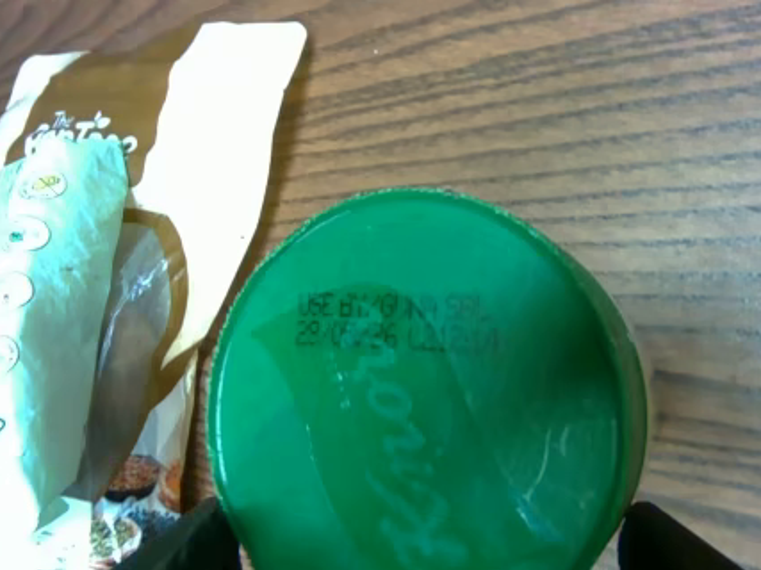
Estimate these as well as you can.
**how much to nudge the hand left or right for the green lid**
left: 0.2 centimeters

**Find how much the green lid is above or below the end effector axis, per the wrist camera.
(1) up: 2.6 centimeters (2) down: 2.6 centimeters**
1

**Tell me how far into the scene the green lid sits, measured from the camera.
(1) 4.9 centimeters (2) 7.8 centimeters**
2

